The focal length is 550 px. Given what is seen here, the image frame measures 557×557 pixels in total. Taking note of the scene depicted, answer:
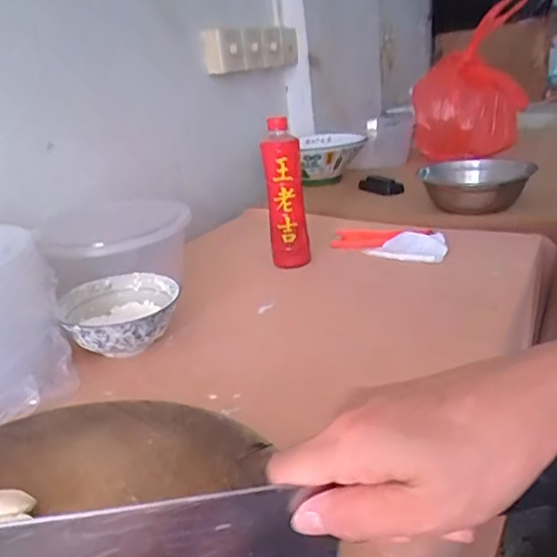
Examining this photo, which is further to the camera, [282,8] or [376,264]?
[282,8]

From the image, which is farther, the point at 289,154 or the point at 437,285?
the point at 437,285

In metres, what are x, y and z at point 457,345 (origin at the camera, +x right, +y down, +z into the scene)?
(0.312, 0.117, 0.968)

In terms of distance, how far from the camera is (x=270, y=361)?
100.1 cm

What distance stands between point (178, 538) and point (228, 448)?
0.199m

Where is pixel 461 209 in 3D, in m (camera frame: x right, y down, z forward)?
(0.329, -0.124, 1.000)

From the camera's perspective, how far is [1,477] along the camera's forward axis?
42.3 centimetres

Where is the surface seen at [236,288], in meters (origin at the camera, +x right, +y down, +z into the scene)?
(-0.077, 0.018, 1.010)

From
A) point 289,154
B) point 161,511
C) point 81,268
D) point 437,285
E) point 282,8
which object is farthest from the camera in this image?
point 282,8

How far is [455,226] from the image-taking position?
98.6 centimetres

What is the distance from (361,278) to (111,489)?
1.938 ft

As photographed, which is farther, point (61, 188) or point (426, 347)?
point (426, 347)

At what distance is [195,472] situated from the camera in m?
0.404

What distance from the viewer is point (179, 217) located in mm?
830

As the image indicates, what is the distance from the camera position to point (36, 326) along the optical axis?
58.5cm

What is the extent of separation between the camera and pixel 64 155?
0.874 m

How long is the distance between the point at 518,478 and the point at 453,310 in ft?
2.513

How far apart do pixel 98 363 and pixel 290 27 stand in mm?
1059

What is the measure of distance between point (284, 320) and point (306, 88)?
0.757 m

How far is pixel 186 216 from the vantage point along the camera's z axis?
83.1 cm

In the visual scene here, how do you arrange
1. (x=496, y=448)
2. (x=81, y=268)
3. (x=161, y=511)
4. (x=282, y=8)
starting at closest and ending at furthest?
1. (x=496, y=448)
2. (x=161, y=511)
3. (x=81, y=268)
4. (x=282, y=8)

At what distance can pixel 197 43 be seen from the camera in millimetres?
1147

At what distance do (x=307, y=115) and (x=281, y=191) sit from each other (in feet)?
2.372
